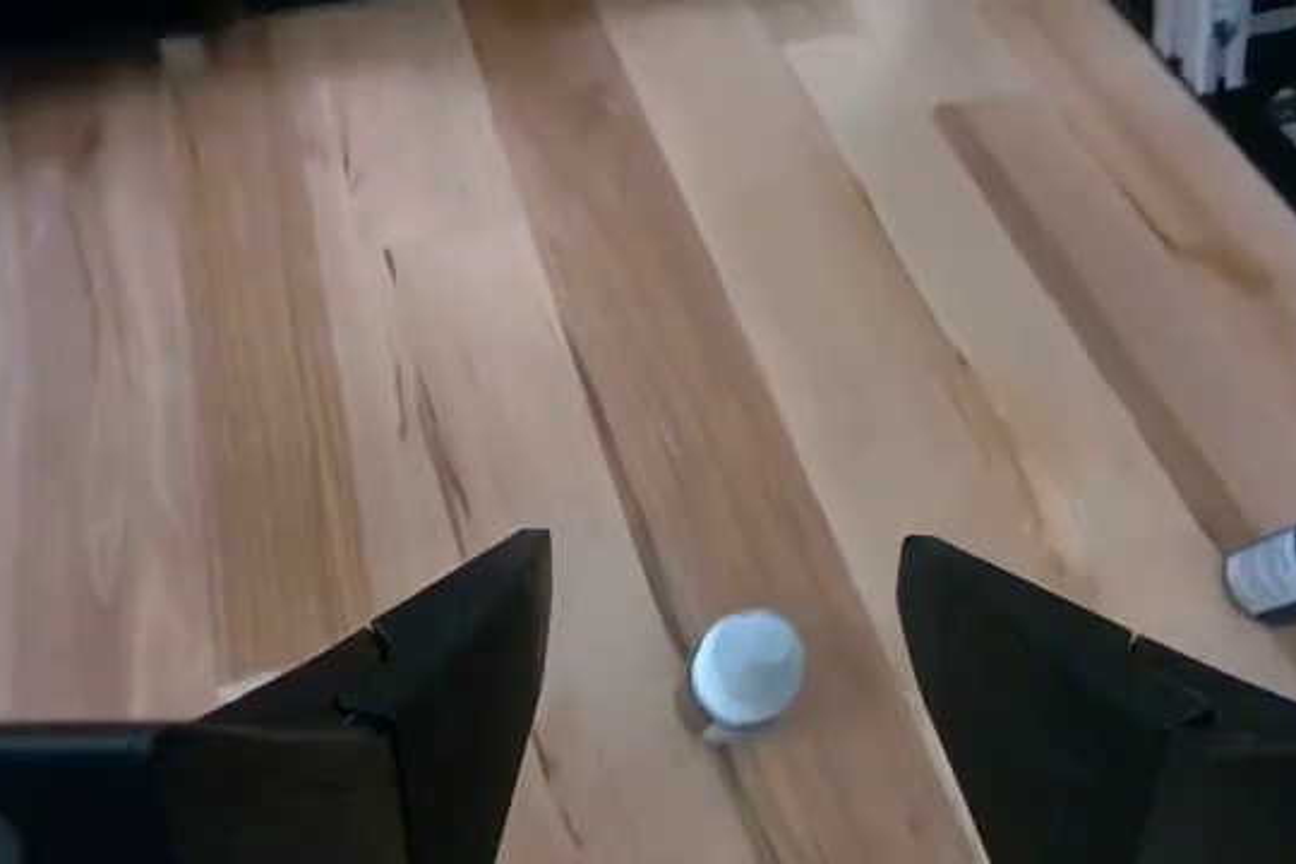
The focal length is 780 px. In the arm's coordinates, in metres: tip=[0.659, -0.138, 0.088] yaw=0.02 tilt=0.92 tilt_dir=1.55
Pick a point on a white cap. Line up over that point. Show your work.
White cap: pixel (747, 661)
Spot straight below the gripper: (728, 621)
Gap right in the picture ~ 0.003 m
Gap up in the picture ~ -0.007 m
Picture right, in the arm's axes = (cos(yaw), sin(yaw)) = (cos(0.02), sin(0.02)) = (1.000, 0.020)
Picture up, in the arm's axes = (-sin(yaw), cos(yaw)) = (-0.020, 1.000)
Move = gap right * picture right + gap up * picture up = 0.003 * (1.000, 0.020) + (-0.007) * (-0.020, 1.000) = (0.003, -0.007) m
Goal = tip + move = (0.659, -0.138) + (0.003, -0.007) = (0.662, -0.145) m
Length of the move = sqrt(0.003**2 + (-0.007)**2) = 0.008 m
Lined up already (within 0.02 m)? 0.008 < 0.02, so yes
